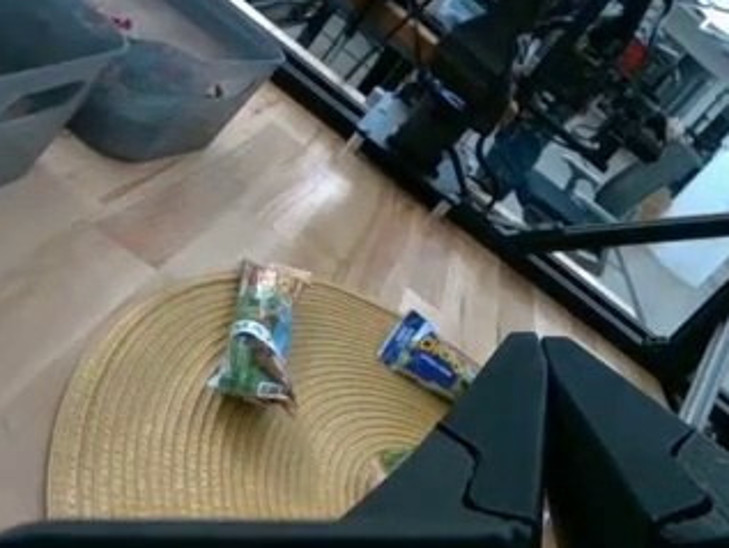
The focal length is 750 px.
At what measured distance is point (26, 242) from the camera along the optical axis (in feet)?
1.131

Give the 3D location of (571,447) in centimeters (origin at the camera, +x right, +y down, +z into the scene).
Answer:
(2.2, 1.9, 7.9)

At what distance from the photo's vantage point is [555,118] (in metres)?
1.717

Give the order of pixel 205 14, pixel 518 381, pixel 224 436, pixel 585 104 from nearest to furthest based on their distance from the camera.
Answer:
pixel 518 381 < pixel 224 436 < pixel 205 14 < pixel 585 104

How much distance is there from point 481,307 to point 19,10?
374 mm

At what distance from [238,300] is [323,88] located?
15.15 inches

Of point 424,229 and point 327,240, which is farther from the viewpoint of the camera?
point 424,229

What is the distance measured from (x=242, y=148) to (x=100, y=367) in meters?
0.267

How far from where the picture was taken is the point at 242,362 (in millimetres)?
339

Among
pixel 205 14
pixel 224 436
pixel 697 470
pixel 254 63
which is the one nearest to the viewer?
pixel 697 470

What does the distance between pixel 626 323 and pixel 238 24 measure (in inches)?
18.65

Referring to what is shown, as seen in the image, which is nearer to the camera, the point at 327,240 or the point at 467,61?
the point at 327,240

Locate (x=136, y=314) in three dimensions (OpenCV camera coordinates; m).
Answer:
(-0.099, 0.017, 0.350)

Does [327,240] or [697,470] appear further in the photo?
[327,240]

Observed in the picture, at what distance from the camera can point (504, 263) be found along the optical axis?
0.724m

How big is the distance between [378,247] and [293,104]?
188 millimetres

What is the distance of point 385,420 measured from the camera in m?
0.402

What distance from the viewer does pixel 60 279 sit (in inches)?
13.42

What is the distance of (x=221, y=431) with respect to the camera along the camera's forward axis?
32.7 centimetres

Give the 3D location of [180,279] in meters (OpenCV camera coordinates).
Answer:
(-0.090, 0.002, 0.391)

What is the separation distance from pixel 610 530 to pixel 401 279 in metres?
0.483

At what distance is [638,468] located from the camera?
0.208 feet

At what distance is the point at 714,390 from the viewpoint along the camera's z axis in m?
0.679
